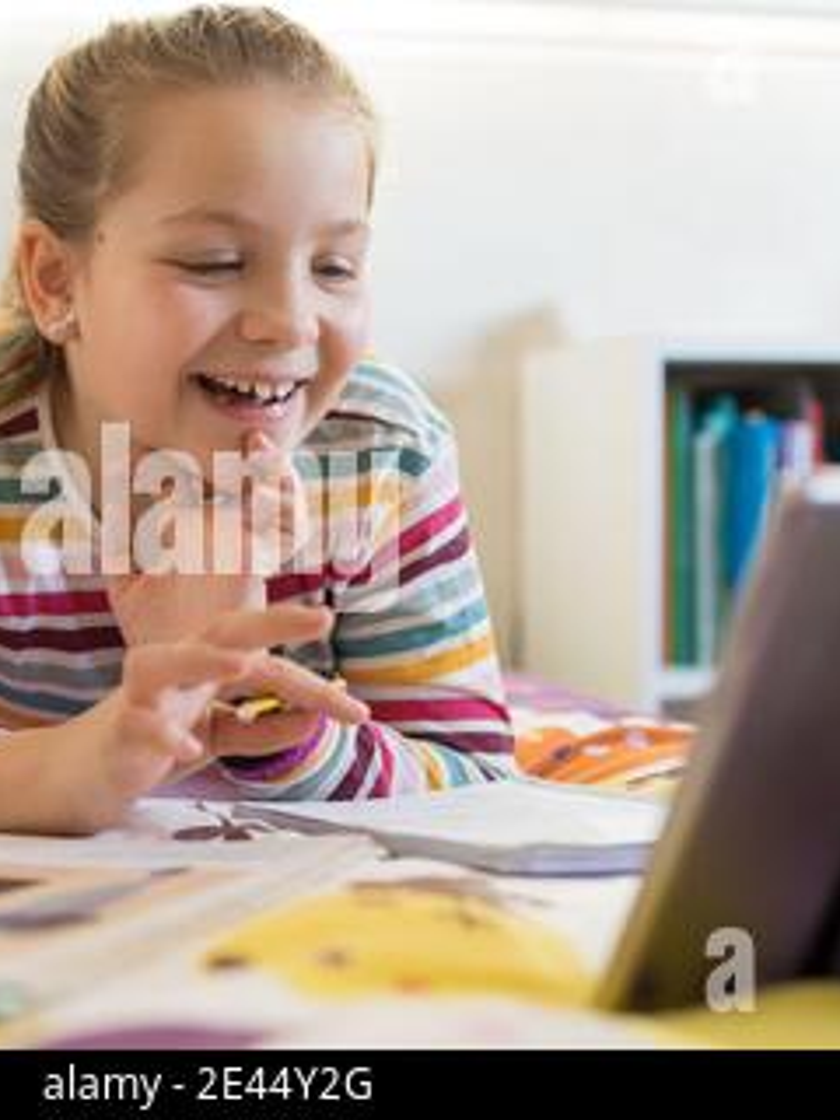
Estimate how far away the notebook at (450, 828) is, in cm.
69.1
